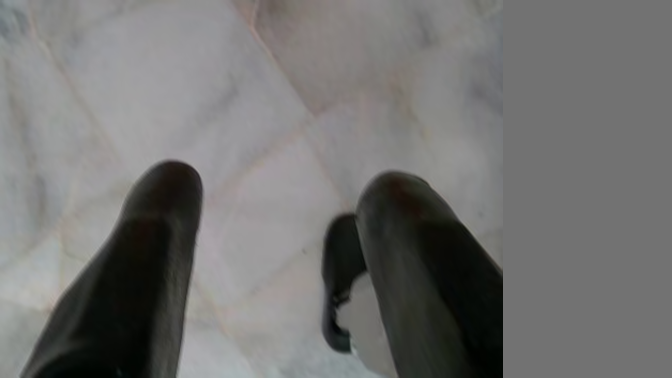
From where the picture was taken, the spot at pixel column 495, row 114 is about 62.7 centimeters away.
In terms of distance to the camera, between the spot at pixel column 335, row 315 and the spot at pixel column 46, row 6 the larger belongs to the spot at pixel column 46, row 6.
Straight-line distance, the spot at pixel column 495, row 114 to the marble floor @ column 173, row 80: 48.4 centimeters.
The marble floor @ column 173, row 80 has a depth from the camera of 67.0 centimeters.
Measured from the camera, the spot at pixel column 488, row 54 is 62.7 centimeters away.
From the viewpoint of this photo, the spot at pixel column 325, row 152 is 64.5 centimeters away.
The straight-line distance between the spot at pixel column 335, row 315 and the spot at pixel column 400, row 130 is 28.1 centimeters.
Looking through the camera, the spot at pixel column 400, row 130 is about 63.6 centimeters away.
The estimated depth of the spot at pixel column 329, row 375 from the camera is 64.4 centimeters.
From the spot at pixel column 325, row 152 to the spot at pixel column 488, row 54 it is 27.9 centimeters.
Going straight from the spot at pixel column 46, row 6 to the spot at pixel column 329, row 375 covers 73.2 centimeters.
